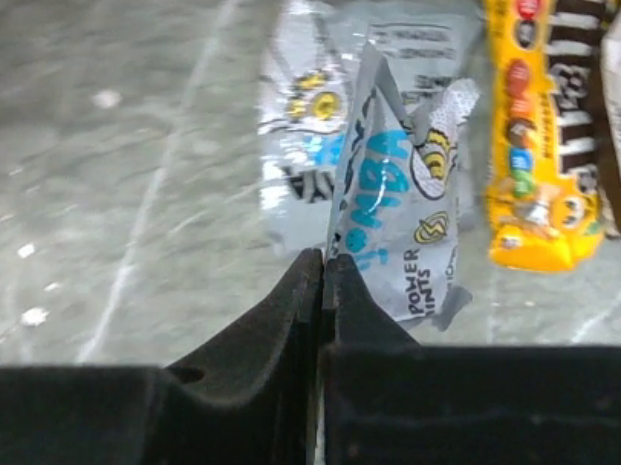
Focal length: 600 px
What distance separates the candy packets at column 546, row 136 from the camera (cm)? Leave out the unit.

22.6

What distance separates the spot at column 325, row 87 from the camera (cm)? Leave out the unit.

22.8

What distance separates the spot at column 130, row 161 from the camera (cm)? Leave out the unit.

23.4

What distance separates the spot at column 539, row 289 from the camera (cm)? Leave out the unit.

28.5

